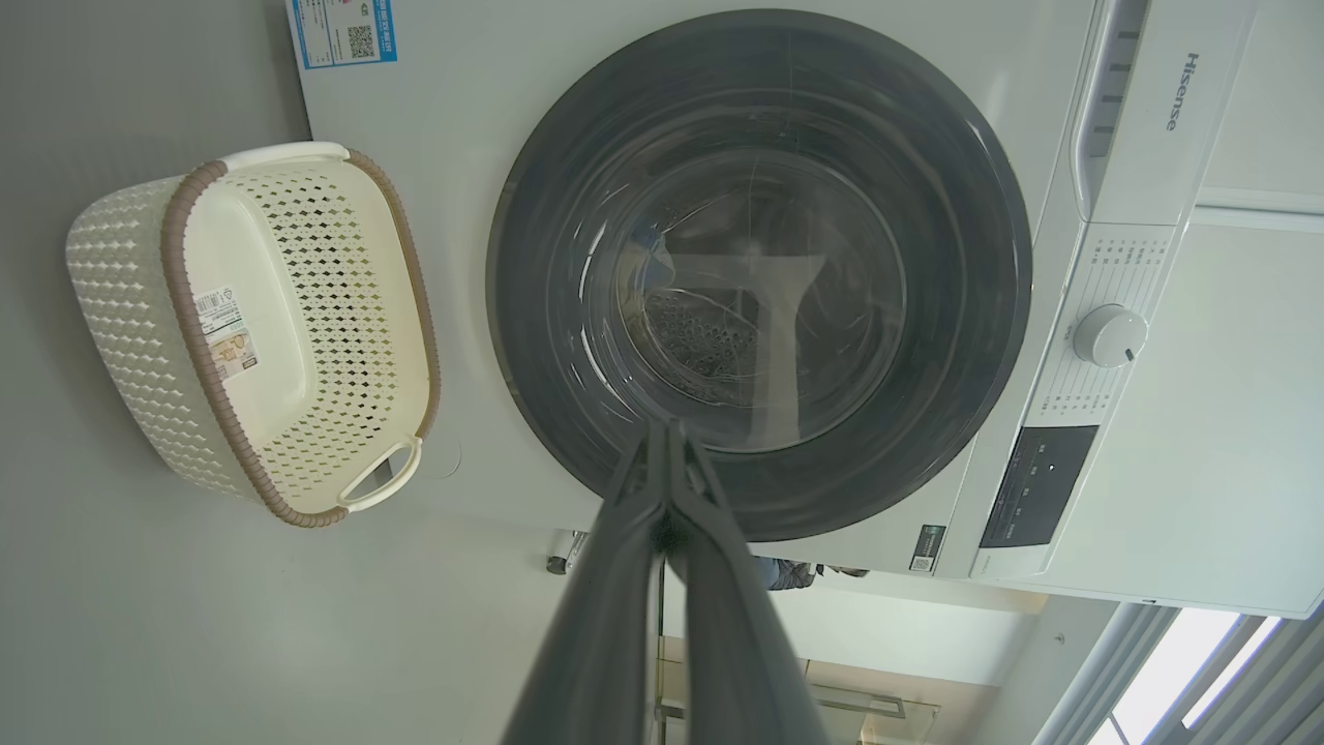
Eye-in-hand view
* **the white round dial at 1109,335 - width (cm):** 5
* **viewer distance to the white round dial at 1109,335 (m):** 0.39
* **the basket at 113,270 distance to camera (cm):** 28
